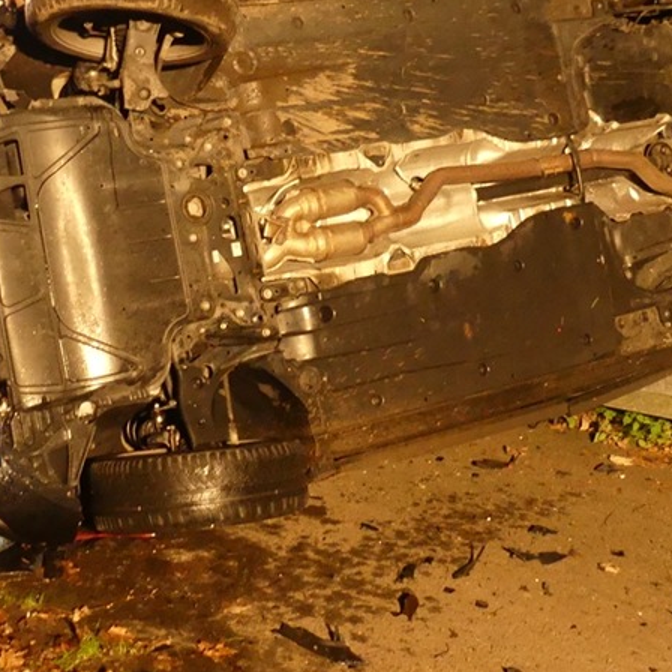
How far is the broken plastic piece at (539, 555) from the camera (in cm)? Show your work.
Opposite edges: (506, 553), (567, 558)
Actual span ≈ 22.2 cm
Span in pixels = sqrt((567 - 506)^2 + (558 - 553)^2) = 61 px
Focal length ≈ 1280 px
Distance = focal length * actual span / span in pixels = 1280 * 22.2 / 61 = 465.8 cm
